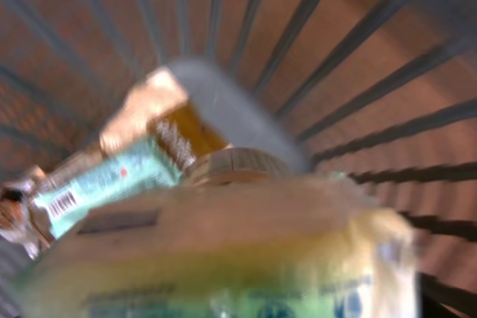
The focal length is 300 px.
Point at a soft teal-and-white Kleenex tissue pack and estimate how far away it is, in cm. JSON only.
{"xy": [140, 170], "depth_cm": 27.1}
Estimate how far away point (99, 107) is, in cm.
29.3
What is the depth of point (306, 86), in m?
0.245
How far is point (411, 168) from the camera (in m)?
0.205
